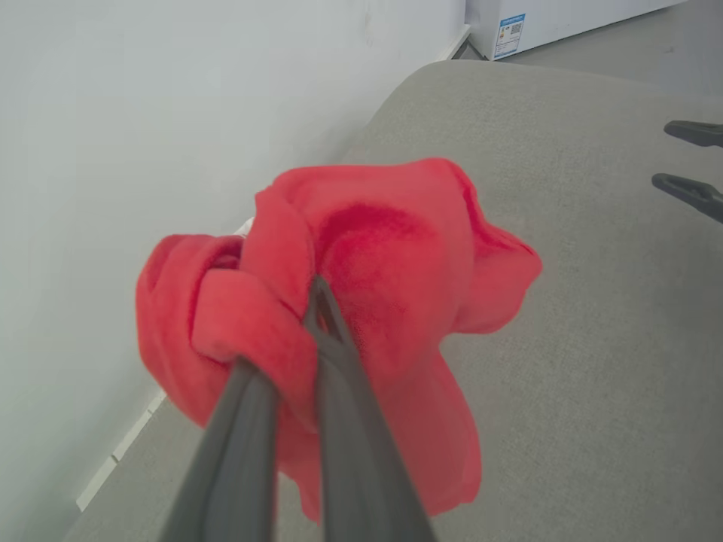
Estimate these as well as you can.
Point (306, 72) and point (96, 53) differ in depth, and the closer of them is point (96, 53).
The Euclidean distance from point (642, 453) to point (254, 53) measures 59 centimetres.
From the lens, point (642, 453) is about 32 centimetres away.
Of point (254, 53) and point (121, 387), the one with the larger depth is point (121, 387).
